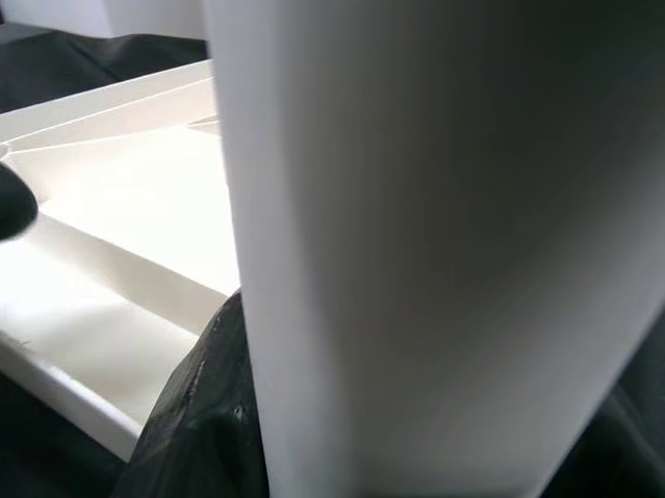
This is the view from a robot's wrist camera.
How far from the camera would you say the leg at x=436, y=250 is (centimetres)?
~5 centimetres
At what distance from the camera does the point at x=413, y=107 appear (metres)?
~0.05 metres
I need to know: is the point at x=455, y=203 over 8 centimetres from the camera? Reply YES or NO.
NO
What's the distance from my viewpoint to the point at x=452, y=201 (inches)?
~2 inches
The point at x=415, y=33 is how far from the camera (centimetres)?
~4 centimetres
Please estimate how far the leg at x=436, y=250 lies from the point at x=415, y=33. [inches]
~1 inch
